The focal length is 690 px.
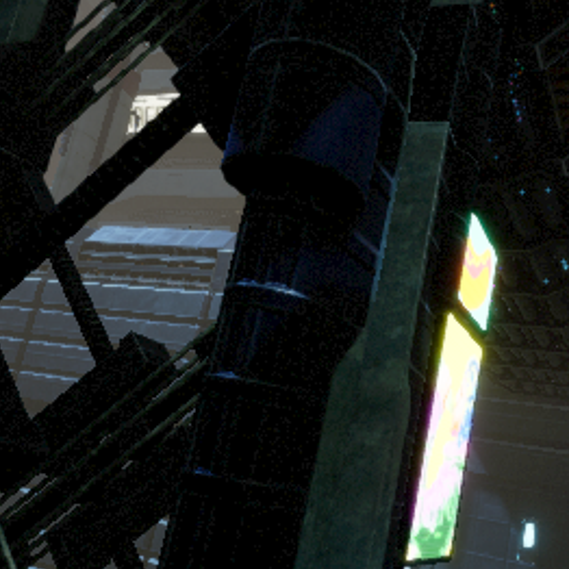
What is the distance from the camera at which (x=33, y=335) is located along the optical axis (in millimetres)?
21840

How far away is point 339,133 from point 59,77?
280cm

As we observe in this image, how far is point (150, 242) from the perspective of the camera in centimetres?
2168

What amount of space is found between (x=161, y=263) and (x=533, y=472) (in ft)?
40.4

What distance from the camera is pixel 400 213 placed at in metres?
2.65

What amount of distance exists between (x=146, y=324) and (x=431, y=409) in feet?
57.1

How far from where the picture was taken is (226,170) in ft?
6.71

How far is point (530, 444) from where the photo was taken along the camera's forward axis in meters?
14.1

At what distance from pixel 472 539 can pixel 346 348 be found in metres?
13.6

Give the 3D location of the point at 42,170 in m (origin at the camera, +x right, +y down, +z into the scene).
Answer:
(-1.37, -0.64, 4.44)

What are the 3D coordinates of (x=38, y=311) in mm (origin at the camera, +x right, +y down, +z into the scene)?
(-7049, 941, 22016)

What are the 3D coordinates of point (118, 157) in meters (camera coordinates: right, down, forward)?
(-0.50, -0.39, 2.35)

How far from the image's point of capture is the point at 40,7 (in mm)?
4358

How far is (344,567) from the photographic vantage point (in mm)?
2294

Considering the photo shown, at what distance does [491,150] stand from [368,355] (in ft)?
9.91

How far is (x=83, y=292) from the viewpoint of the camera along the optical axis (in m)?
3.74

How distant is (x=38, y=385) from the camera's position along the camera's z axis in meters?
21.0

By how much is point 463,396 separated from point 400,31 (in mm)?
1967
